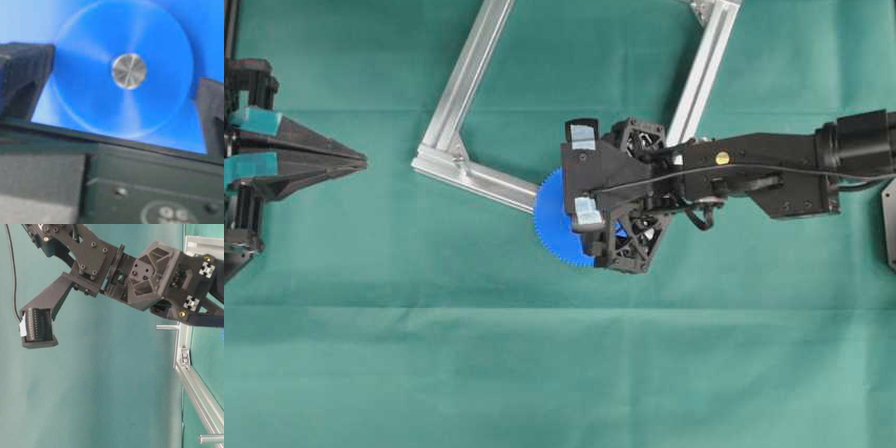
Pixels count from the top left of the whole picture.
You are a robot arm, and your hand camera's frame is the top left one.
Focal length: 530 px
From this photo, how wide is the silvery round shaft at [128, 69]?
1.2cm.
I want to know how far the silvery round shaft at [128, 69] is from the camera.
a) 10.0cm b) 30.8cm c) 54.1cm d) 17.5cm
d
